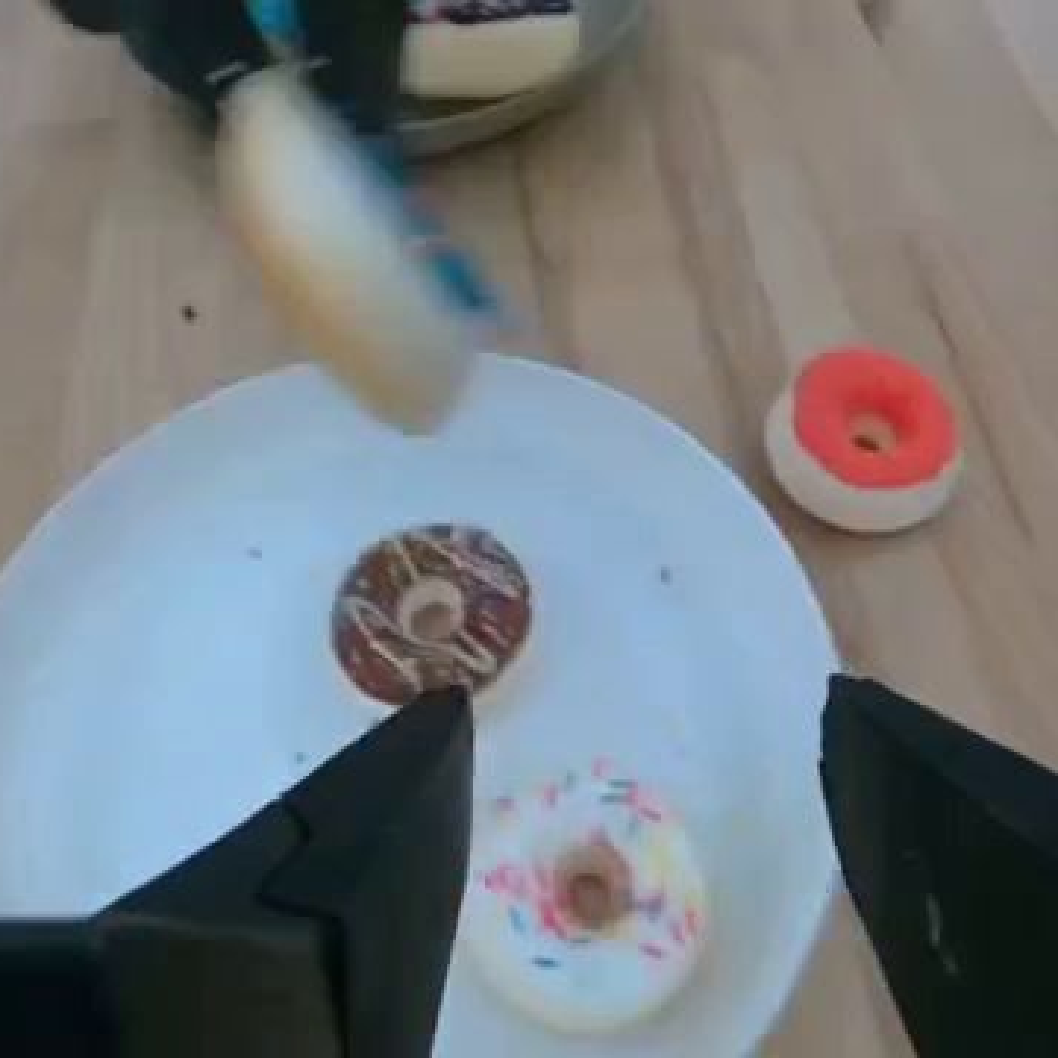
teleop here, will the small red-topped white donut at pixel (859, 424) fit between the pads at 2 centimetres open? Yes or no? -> No.
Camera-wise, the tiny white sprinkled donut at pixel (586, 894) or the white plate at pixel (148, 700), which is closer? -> The tiny white sprinkled donut.
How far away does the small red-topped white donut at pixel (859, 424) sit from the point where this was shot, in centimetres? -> 24.8 centimetres.
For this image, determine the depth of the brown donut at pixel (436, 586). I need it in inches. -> 8.6 inches.
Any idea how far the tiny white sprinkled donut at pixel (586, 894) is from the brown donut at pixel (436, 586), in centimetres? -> 7.5 centimetres.
